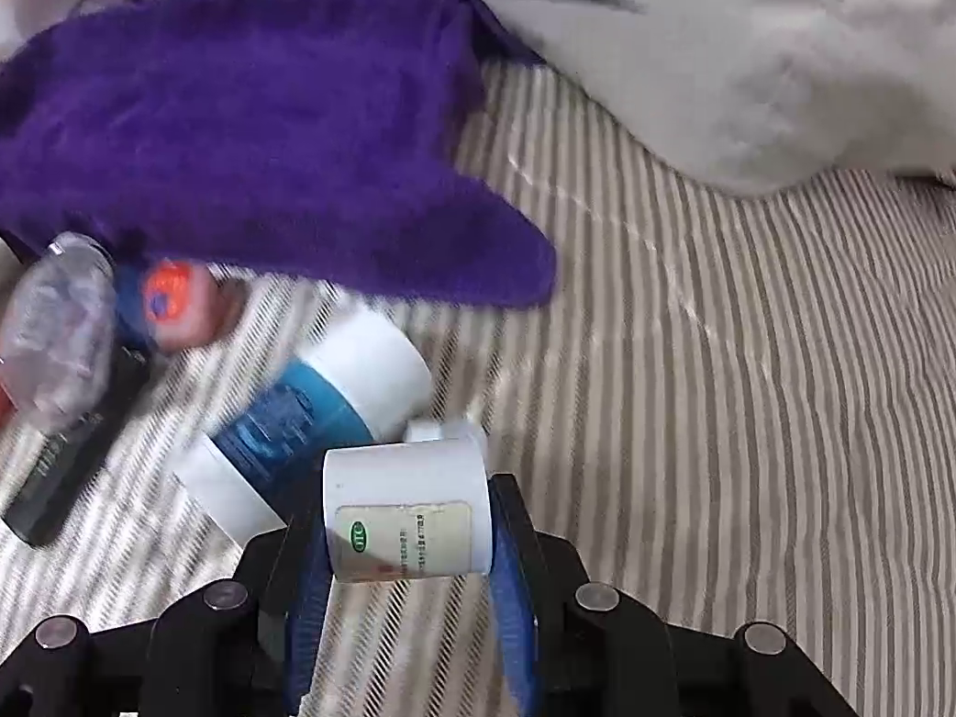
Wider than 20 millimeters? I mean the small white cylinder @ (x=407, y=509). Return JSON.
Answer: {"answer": true}
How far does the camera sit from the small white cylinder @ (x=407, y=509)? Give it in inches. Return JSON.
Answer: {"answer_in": 4.0}
